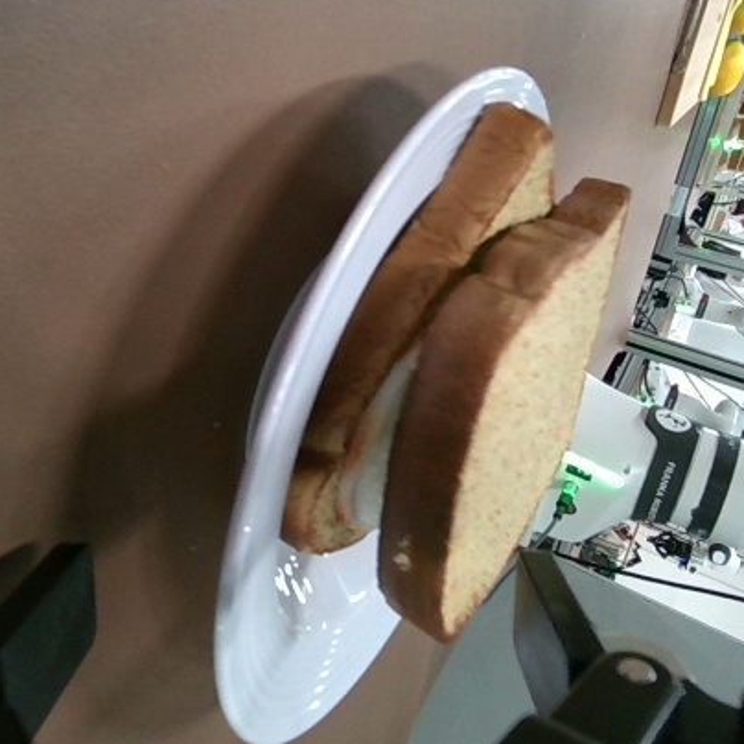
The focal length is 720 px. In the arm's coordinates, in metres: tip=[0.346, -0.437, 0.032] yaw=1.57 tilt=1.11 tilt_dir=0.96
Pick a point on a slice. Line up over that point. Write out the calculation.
Slice: pixel (490, 404)
Spot straight below the gripper: (264, 566)
Offset right in the image ~ 0.046 m
Offset up in the image ~ 0.032 m
Image right, in the arm's axes = (cos(yaw), sin(yaw)) = (cos(1.57), sin(1.57)) = (0.001, 1.000)
Image up, in the arm's axes = (-sin(yaw), cos(yaw)) = (-1.000, 0.001)
Move = offset right * image right + offset up * image up = 0.046 * (0.001, 1.000) + 0.032 * (-1.000, 0.001) = (-0.032, 0.046) m
New position = tip + move = (0.346, -0.437) + (-0.032, 0.046) = (0.314, -0.391) m
Length of the move = sqrt((-0.032)**2 + 0.046**2) = 0.056 m
Lined up before moving (within 0.02 m)? 0.056 >= 0.02, so no
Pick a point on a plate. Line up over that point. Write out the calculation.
Plate: pixel (302, 619)
Spot straight below the gripper: (264, 566)
Offset right in the image ~ 0.022 m
Offset up in the image ~ -0.061 m
Image right, in the arm's axes = (cos(yaw), sin(yaw)) = (cos(1.57), sin(1.57)) = (0.001, 1.000)
Image up, in the arm's axes = (-sin(yaw), cos(yaw)) = (-1.000, 0.001)
Move = offset right * image right + offset up * image up = 0.022 * (0.001, 1.000) + (-0.061) * (-1.000, 0.001) = (0.061, 0.022) m
New position = tip + move = (0.346, -0.437) + (0.061, 0.022) = (0.407, -0.415) m
Length of the move = sqrt(0.061**2 + 0.022**2) = 0.065 m
Lined up before moving (within 0.02 m)? 0.065 >= 0.02, so no
